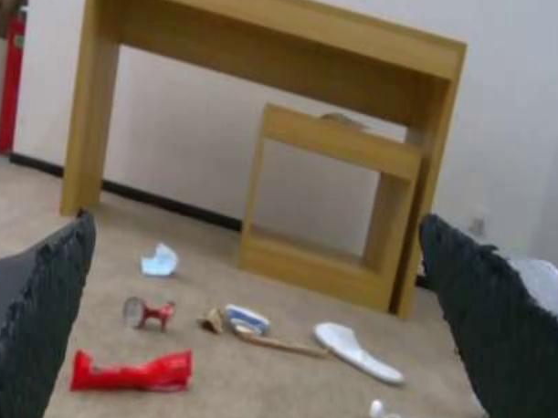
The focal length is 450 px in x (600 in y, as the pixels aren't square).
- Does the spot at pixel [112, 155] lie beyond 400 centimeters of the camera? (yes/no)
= No.
